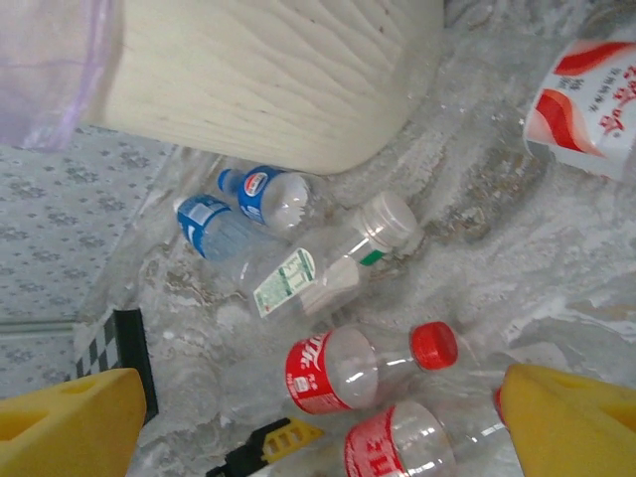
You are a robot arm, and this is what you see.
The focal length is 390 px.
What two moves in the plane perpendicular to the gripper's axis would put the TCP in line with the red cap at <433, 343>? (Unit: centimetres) right: 7.1 centimetres, down: 9.1 centimetres
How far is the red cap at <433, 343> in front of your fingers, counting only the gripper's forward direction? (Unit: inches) around 4.8 inches
